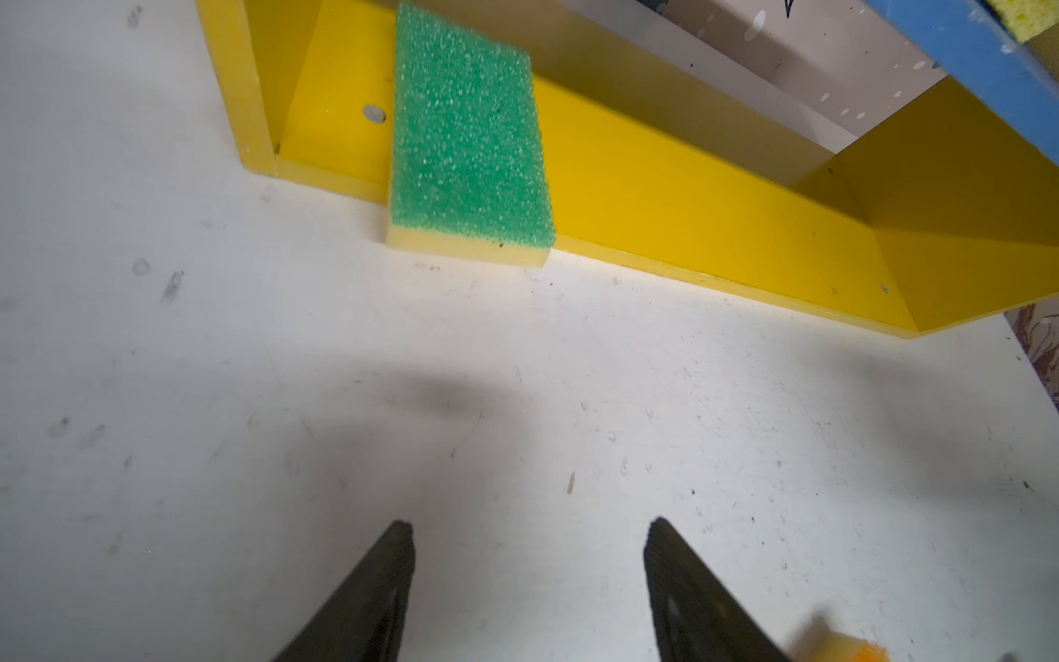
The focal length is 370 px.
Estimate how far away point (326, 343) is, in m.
0.137
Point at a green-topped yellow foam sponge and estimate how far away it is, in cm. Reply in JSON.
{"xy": [469, 187], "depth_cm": 15.1}
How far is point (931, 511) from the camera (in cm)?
25.8
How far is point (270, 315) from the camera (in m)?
0.133
